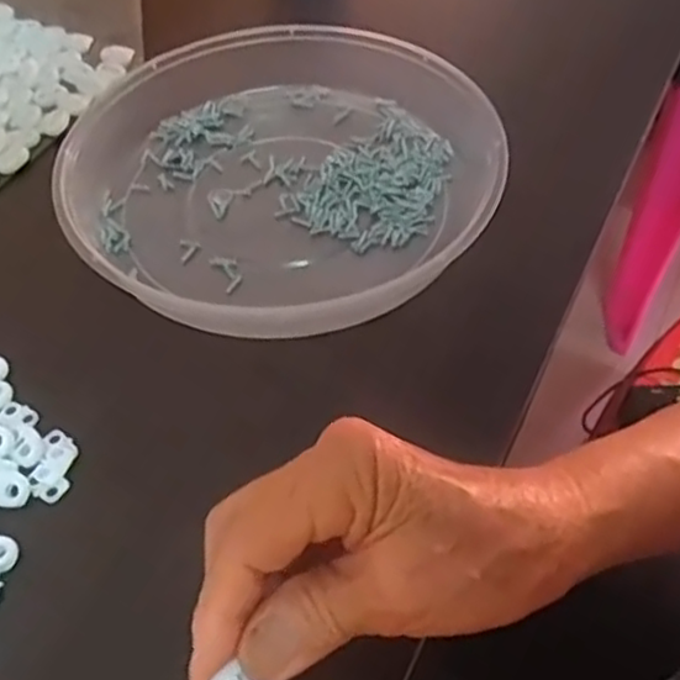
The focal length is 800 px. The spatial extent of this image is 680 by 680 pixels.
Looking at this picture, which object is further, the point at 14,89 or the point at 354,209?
the point at 14,89

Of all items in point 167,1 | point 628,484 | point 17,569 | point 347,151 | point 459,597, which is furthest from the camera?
point 167,1

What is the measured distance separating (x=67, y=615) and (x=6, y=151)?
11.63 inches

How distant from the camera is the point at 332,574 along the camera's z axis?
9.44 inches

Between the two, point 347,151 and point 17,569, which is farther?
point 347,151

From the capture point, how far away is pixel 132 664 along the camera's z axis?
0.308m

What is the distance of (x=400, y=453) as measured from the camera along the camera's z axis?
0.771ft

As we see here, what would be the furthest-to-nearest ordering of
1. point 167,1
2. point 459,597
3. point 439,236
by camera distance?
point 167,1
point 439,236
point 459,597

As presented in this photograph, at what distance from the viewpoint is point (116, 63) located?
0.534 meters

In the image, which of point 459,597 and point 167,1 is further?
point 167,1

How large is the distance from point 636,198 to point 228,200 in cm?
91.5

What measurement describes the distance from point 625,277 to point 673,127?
0.809 feet

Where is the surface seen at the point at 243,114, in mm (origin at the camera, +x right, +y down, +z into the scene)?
(-61, -143, 501)

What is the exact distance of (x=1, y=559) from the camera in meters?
0.315

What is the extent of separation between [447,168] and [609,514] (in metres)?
0.259

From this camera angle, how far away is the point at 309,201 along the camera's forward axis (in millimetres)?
447

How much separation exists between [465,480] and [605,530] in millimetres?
46

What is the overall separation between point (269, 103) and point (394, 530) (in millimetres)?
354

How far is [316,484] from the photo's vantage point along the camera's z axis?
0.749 ft

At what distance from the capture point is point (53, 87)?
1.708 feet

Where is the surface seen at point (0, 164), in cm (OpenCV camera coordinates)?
(-20.4, -10.5, 47.3)

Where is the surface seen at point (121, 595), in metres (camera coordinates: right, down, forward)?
(-0.088, 0.103, 0.322)

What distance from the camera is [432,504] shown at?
0.748ft
